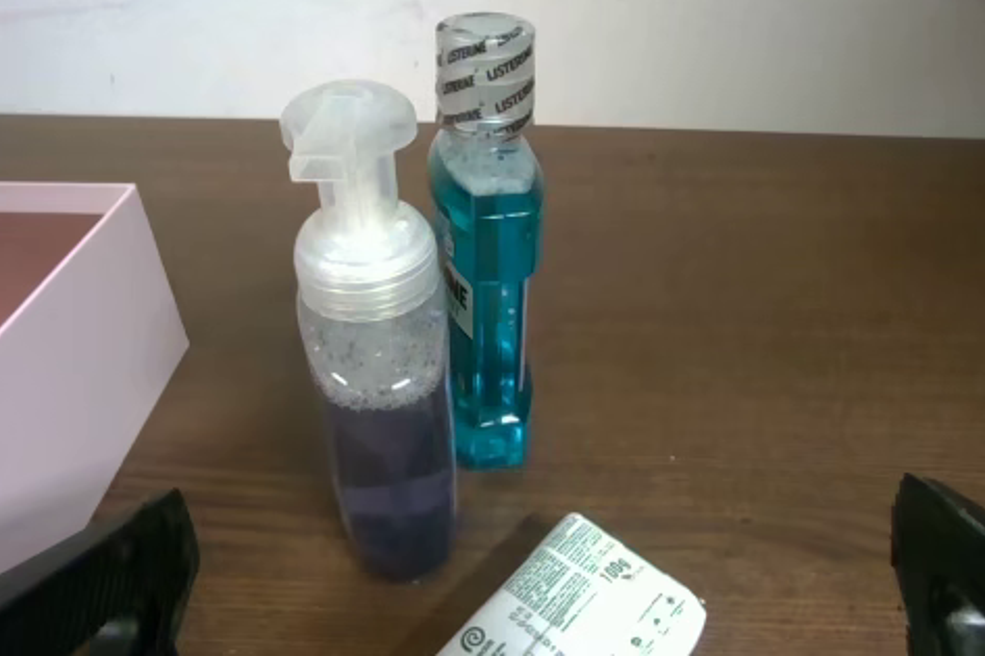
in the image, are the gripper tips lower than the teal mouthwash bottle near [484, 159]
yep
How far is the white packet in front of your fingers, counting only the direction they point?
7.6 cm
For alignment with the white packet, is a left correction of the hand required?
nope
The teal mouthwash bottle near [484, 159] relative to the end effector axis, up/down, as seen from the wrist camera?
up 1.7 cm
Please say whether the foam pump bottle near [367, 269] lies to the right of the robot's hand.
nope
